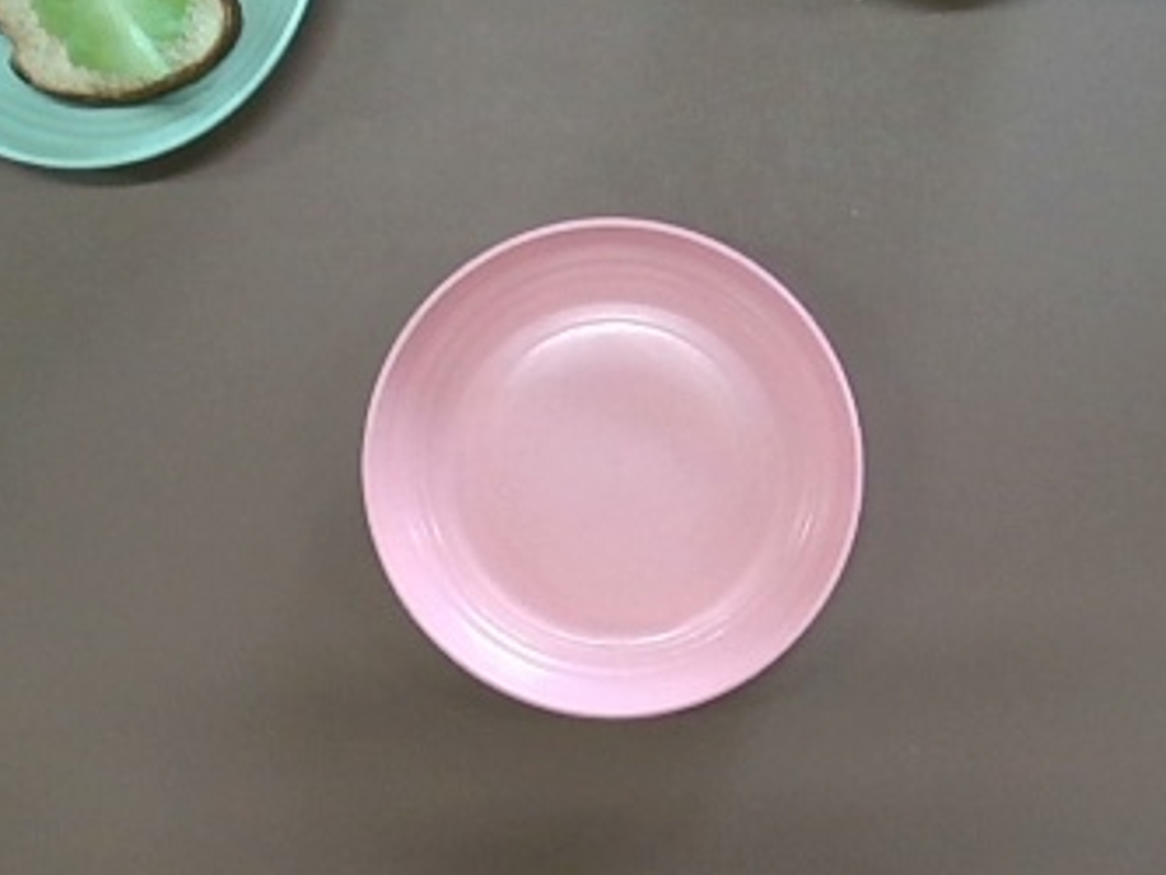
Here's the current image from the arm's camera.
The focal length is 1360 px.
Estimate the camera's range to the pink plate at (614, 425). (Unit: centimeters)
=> Estimated at 55.8 centimeters.
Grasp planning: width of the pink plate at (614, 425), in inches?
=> I'd say 7.8 inches.
